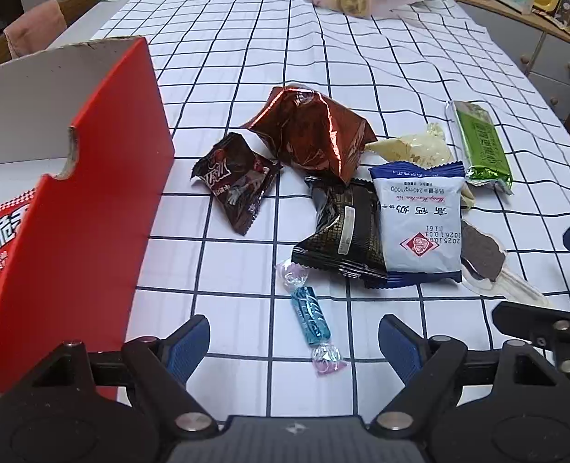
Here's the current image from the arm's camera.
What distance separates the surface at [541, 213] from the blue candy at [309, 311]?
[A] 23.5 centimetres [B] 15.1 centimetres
[A]
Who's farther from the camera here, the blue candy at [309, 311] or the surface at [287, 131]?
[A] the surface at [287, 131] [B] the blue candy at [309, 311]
[A]
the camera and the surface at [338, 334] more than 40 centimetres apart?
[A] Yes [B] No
[B]
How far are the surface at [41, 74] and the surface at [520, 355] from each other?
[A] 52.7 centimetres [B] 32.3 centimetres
[B]
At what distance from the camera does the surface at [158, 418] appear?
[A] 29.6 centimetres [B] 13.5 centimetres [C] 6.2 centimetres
[C]
